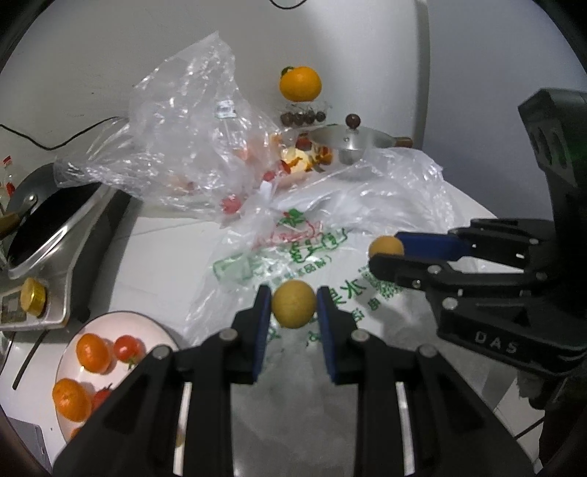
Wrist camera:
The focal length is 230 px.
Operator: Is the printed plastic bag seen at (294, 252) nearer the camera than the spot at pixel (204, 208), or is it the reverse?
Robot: printed plastic bag seen at (294, 252)
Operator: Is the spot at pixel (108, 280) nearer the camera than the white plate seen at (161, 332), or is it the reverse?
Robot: white plate seen at (161, 332)
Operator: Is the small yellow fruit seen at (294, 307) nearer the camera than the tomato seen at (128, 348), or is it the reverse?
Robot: small yellow fruit
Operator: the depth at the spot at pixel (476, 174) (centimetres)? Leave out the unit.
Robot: 41.8
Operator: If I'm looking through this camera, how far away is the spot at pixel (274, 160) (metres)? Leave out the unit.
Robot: 0.338
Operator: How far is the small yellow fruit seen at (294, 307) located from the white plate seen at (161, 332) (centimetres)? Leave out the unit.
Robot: 12.2
